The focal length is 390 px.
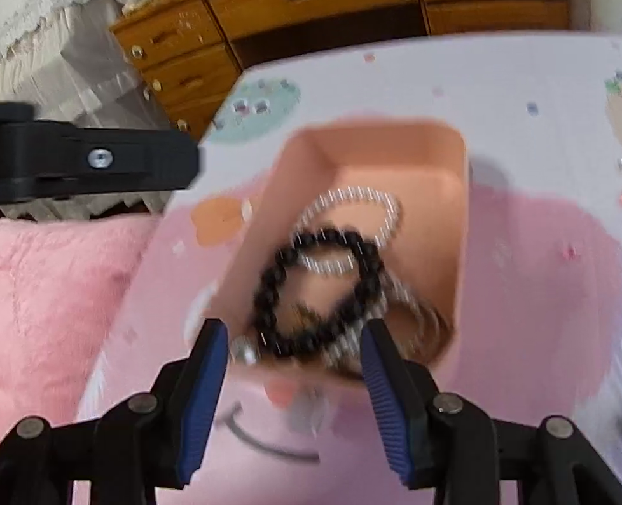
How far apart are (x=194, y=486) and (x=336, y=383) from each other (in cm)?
11.9

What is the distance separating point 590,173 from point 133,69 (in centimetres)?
127.8

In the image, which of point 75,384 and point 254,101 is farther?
point 75,384

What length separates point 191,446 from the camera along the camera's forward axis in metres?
0.07

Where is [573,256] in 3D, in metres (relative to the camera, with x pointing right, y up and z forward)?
(0.159, -0.005, 0.197)

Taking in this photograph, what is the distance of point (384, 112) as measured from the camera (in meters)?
0.33

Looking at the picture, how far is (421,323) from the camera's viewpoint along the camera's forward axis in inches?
7.92

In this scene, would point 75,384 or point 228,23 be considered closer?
point 75,384

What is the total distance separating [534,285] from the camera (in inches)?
7.80

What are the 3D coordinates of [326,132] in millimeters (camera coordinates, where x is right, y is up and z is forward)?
(12, 86, 271)

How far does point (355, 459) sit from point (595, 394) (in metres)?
0.13

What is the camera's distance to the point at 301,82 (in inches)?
16.08

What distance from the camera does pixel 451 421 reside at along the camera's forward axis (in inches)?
2.84

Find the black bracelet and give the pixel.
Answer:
(321, 292)

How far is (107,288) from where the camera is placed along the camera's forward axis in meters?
0.52

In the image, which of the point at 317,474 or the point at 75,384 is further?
the point at 75,384

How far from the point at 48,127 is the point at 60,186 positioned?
0.02 m

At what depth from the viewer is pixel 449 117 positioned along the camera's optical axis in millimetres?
298
